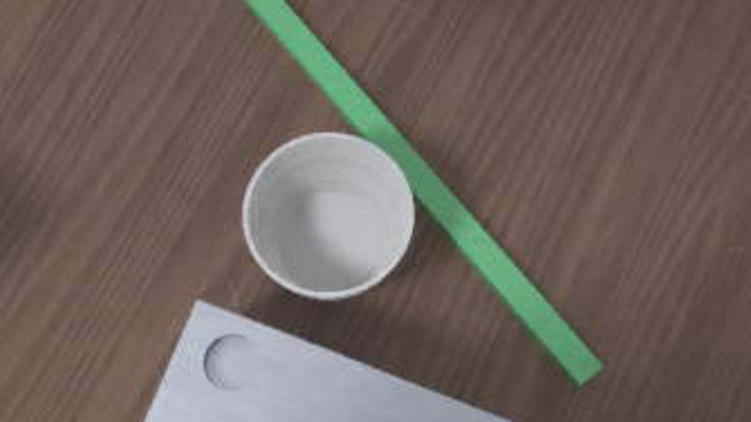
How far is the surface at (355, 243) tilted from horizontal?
0 deg
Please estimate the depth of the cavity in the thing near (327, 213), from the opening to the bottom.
3.6 cm
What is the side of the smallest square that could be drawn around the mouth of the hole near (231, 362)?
1.7 cm
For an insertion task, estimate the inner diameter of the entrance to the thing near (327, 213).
5.1 cm
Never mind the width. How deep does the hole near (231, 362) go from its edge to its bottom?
0.6 cm
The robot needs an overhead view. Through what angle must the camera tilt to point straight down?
17 deg
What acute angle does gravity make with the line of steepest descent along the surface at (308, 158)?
10 deg
